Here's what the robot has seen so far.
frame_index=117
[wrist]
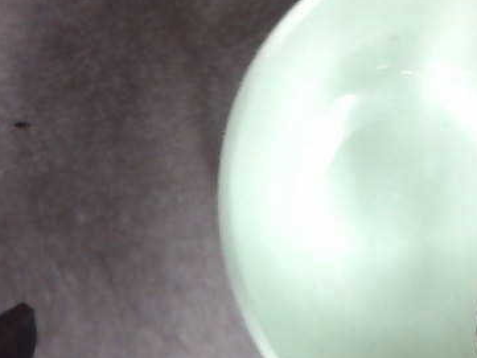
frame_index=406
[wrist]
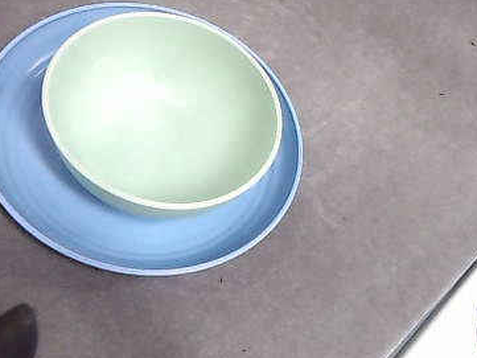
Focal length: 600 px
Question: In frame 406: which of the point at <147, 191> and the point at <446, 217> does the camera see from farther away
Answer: point at <446, 217>

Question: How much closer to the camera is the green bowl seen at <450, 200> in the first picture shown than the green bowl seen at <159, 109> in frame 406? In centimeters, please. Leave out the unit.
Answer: 19.7

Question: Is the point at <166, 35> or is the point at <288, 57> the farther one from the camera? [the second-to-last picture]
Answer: point at <166, 35>

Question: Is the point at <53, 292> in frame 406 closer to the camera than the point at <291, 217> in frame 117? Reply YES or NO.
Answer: NO

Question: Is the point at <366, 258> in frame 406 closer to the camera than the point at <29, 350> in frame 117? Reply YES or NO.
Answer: NO

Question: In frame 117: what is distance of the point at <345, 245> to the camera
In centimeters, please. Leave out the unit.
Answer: 20.3

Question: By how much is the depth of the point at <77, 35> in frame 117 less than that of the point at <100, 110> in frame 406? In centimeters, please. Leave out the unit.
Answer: 19.4

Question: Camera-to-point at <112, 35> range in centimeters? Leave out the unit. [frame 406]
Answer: 38.0

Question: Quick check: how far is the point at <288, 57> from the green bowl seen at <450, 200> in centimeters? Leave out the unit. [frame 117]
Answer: 9.0

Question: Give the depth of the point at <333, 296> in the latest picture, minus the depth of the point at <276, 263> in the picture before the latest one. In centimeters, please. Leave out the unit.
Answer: 20.0

